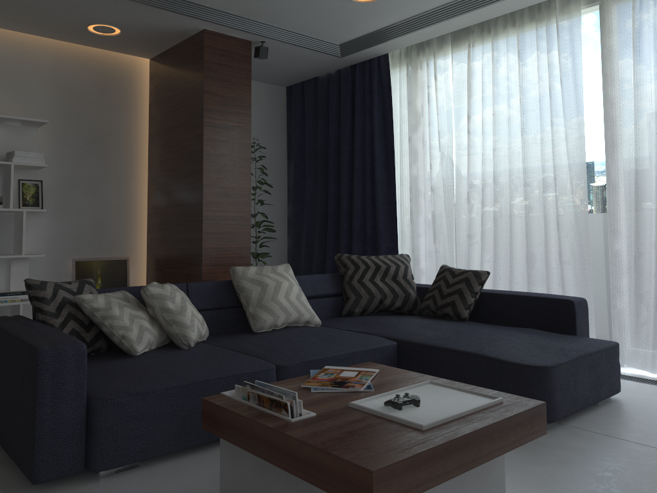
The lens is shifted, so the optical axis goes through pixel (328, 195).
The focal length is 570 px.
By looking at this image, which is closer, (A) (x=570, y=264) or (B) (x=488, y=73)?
(A) (x=570, y=264)

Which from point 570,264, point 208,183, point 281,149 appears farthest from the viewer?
point 281,149

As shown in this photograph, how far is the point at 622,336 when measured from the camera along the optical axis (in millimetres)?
3647

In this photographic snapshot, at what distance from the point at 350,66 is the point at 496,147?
1868 millimetres

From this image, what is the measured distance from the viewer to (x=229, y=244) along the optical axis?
462cm

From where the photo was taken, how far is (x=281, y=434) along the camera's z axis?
5.14 ft

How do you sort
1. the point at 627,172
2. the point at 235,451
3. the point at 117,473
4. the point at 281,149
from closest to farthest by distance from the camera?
the point at 235,451, the point at 117,473, the point at 627,172, the point at 281,149

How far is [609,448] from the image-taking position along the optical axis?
91.9 inches

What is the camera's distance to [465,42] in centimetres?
472

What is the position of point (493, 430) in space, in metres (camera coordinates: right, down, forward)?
(0.47, 0.67, 1.63)

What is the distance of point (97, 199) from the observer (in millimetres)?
5081

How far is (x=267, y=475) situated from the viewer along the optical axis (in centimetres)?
173

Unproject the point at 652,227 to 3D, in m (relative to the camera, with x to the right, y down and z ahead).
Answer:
(2.04, 0.20, 3.56)

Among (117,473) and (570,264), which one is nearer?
(117,473)

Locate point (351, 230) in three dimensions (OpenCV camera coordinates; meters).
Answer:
(0.23, 0.34, 5.60)

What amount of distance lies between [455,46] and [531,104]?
91 cm

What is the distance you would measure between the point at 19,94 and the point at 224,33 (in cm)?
178

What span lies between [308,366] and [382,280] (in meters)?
1.44

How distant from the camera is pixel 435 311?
377 cm

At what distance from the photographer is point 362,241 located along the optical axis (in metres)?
5.45

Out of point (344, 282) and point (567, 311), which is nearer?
point (567, 311)

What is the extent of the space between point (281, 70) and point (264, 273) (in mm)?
2837

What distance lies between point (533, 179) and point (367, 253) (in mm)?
1761
